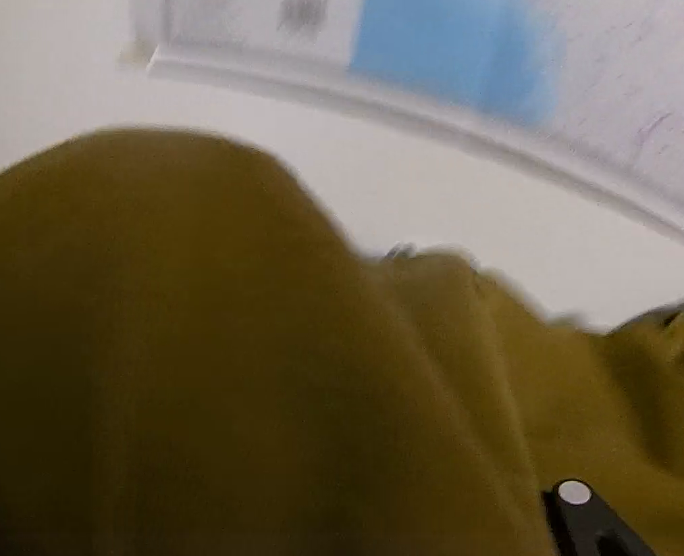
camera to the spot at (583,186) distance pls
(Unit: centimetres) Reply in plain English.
The spot at (583,186) sits about 20.5 cm away.

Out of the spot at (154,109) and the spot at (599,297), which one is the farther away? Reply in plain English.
The spot at (154,109), I'd say.

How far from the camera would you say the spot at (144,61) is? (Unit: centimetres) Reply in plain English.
Depth: 25.3 cm.

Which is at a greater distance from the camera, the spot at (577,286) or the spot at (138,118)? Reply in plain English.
Looks like the spot at (138,118).

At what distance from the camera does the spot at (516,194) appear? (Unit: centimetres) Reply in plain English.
It's 22.4 cm away.

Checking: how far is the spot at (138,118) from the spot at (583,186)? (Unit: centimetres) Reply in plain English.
Approximately 31.7 cm.

